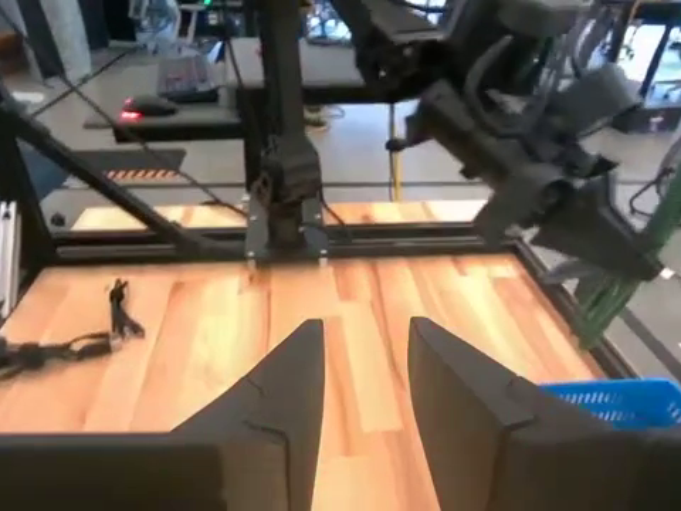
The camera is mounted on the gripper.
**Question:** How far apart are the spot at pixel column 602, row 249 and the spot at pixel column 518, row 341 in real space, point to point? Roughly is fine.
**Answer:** 29cm

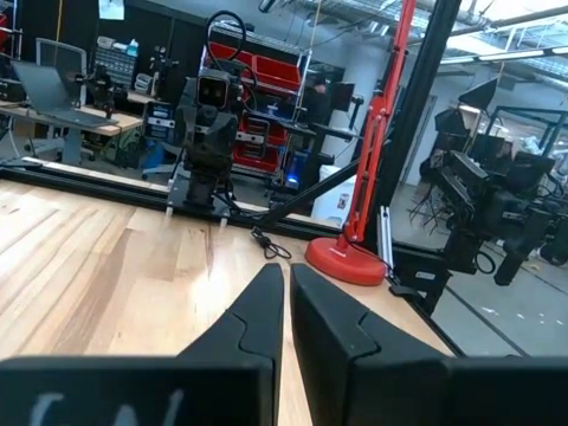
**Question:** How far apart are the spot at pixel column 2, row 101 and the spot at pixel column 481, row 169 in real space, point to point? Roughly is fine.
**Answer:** 195cm

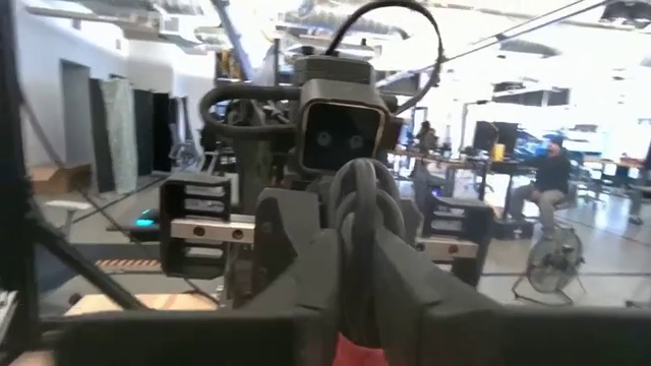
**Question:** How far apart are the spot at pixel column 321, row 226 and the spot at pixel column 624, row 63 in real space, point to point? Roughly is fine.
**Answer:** 574cm

